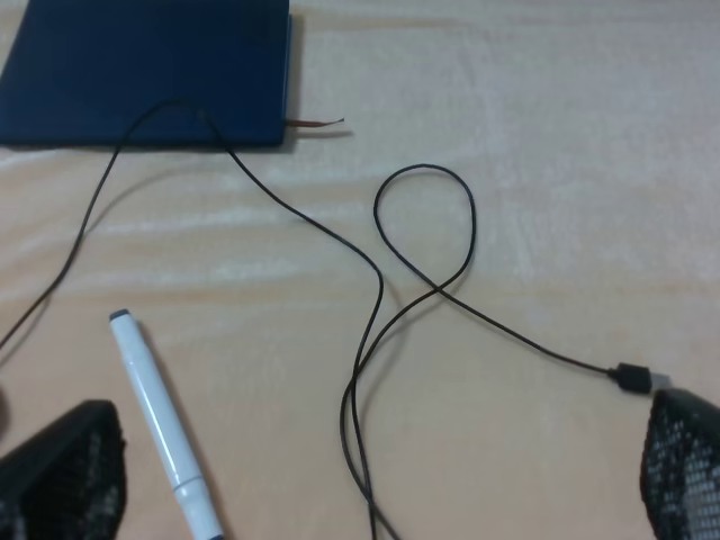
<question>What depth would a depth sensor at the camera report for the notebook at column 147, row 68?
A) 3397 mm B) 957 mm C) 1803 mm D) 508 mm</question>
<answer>D)</answer>
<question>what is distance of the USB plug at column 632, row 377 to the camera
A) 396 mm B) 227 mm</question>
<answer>A)</answer>
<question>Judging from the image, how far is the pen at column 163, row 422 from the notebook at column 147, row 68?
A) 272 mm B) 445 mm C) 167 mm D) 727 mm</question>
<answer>A)</answer>
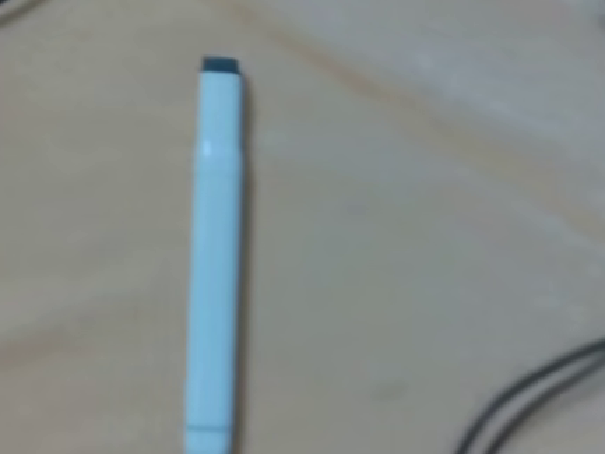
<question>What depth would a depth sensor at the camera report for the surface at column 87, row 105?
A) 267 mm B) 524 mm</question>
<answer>A)</answer>
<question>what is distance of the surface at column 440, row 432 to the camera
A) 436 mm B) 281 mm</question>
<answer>B)</answer>
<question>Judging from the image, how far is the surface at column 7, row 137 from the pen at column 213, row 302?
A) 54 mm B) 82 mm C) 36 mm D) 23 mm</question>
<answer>B)</answer>
